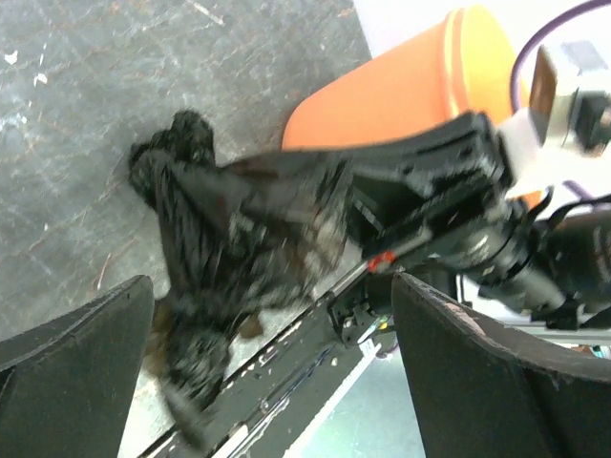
measured depth of the bag @ (227,224): 22cm
measured depth of the bin @ (398,95): 41cm
measured depth of the spot at pixel (322,141): 49cm
measured depth of the spot at pixel (230,40): 50cm
measured depth of the spot at pixel (331,170): 24cm
